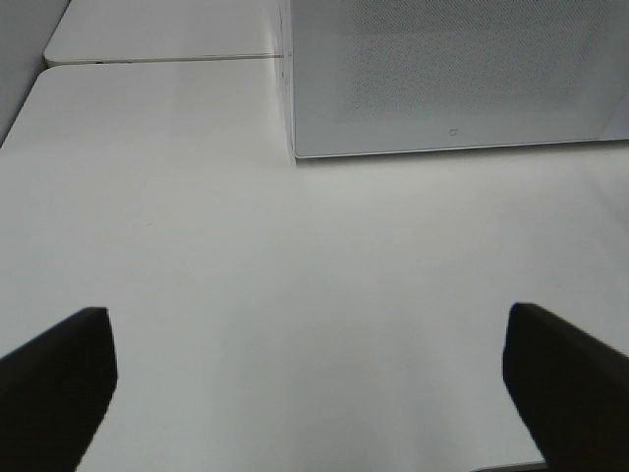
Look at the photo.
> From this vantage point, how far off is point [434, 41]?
approx. 40.9 cm
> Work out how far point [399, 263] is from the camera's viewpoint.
approx. 42.9 cm
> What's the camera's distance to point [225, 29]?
approx. 71.8 cm
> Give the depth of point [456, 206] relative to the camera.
approx. 47.3 cm
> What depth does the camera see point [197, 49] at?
approx. 68.1 cm
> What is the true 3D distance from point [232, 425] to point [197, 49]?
approx. 51.9 cm
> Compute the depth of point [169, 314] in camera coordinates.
approx. 40.1 cm
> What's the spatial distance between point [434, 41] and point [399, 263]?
approx. 19.0 cm
